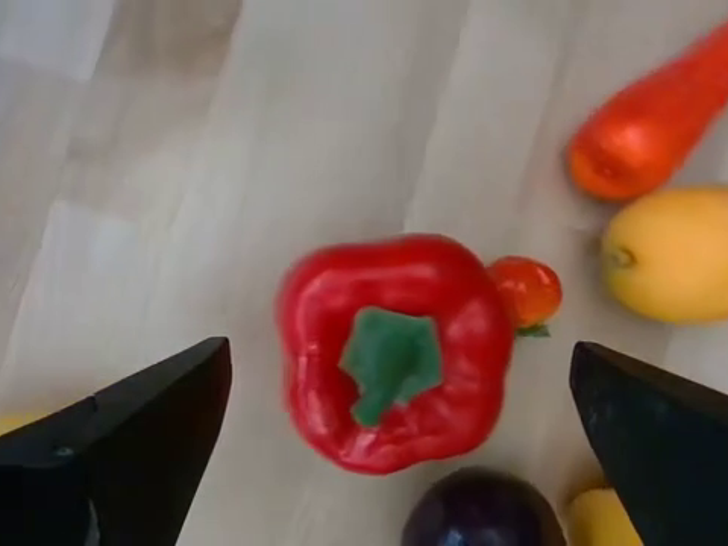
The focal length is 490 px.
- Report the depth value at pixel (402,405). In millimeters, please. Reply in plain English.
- The distance between the lens and pixel (402,405) is 138 mm.
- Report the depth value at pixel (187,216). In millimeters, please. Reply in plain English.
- The distance between the lens and pixel (187,216) is 199 mm.
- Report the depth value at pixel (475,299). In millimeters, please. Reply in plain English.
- The distance between the lens and pixel (475,299) is 144 mm.
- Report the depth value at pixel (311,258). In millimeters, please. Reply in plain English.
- The distance between the lens and pixel (311,258) is 151 mm.
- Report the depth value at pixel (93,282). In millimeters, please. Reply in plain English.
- The distance between the lens and pixel (93,282) is 192 mm.
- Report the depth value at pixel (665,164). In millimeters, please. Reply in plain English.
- The distance between the lens and pixel (665,164) is 198 mm.
